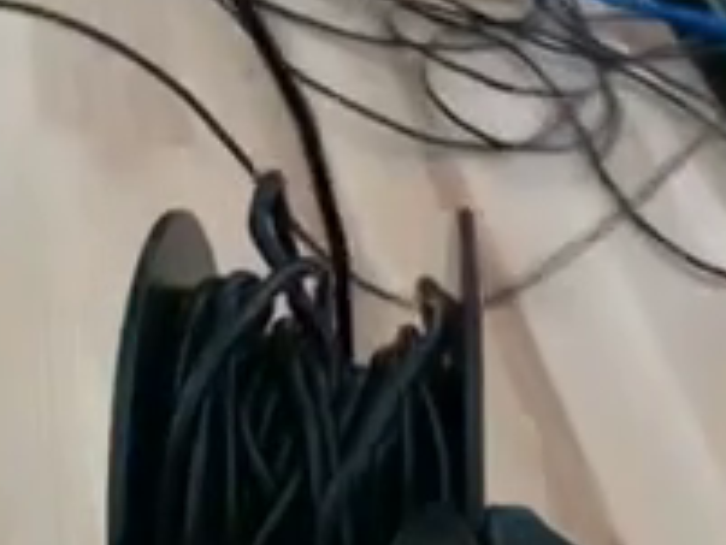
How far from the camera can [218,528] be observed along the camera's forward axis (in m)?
0.107

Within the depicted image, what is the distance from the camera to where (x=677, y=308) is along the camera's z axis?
367mm

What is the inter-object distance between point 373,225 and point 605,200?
9.4cm

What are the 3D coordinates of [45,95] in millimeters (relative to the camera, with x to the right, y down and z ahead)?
(-87, -48, 325)

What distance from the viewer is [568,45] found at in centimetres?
45.3

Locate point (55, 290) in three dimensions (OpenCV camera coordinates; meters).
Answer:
(-0.073, 0.005, 0.278)

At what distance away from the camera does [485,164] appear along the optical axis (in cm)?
38.2

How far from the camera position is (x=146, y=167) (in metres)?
0.321

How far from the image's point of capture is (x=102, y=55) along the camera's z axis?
0.347 meters

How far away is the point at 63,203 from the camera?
0.982 ft

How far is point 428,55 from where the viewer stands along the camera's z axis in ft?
1.344

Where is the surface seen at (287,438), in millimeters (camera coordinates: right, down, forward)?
(-7, 16, 111)

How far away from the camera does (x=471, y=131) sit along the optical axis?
387 mm
